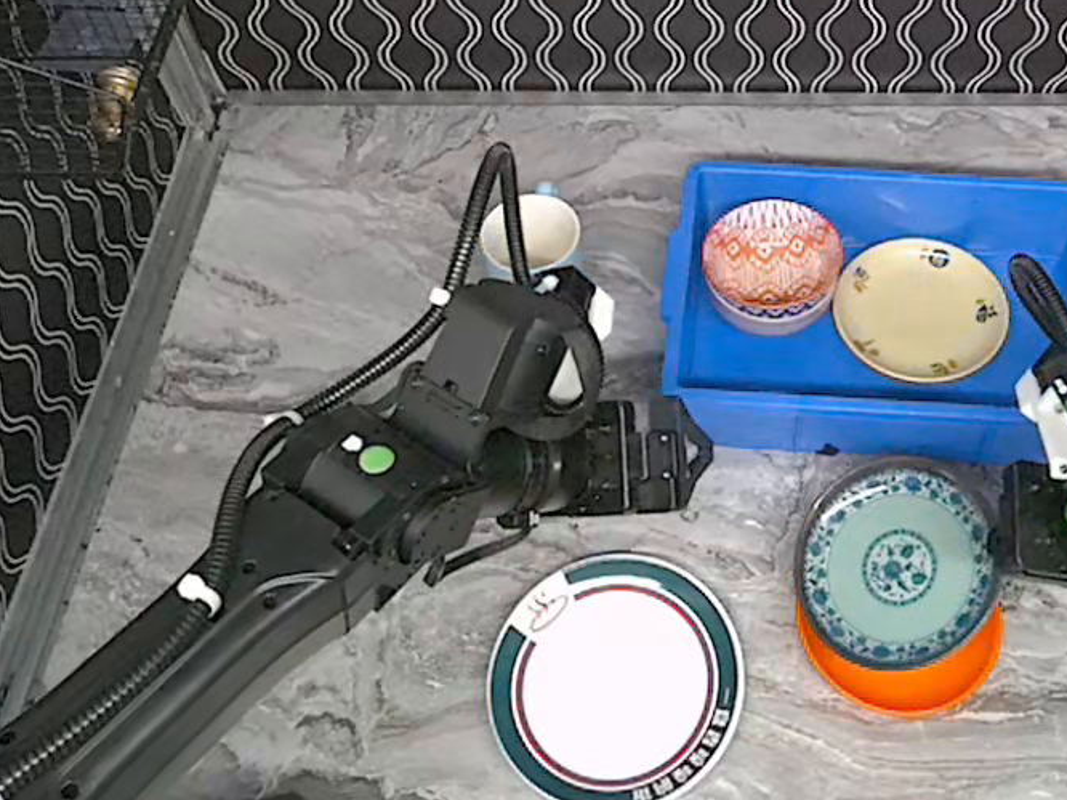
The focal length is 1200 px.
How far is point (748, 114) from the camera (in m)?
1.217
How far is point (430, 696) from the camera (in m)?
0.856
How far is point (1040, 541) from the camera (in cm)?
70.9
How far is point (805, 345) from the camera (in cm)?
100.3
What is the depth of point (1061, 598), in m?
0.904
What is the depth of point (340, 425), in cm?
55.9
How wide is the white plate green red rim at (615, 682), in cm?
17.9
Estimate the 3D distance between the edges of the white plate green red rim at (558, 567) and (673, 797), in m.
0.180
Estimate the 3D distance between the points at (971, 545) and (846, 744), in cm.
16.5
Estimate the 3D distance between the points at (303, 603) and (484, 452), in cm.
11.5
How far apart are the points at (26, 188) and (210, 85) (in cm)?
30.0
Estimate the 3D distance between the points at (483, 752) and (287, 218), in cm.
54.2
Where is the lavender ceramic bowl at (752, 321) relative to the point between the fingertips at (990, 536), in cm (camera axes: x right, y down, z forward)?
-15.6, -13.2, 16.8
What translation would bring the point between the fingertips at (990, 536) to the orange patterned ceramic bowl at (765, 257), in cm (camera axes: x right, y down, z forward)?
-14.2, -18.3, 23.5
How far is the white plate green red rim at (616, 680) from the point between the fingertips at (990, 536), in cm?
28.4
